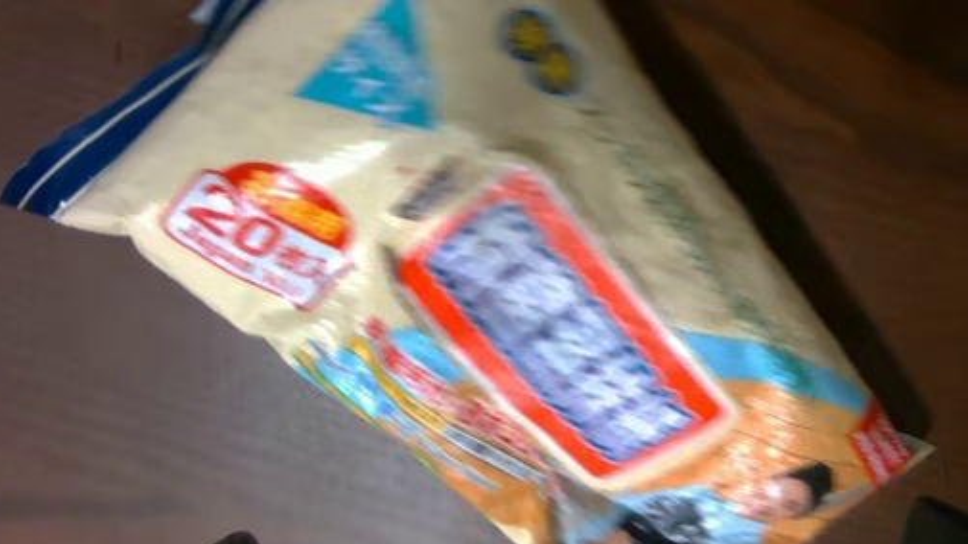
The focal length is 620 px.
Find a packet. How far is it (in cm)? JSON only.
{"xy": [401, 171], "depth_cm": 13.6}
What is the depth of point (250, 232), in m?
0.141
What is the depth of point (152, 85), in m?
0.135
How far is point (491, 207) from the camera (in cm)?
14.0
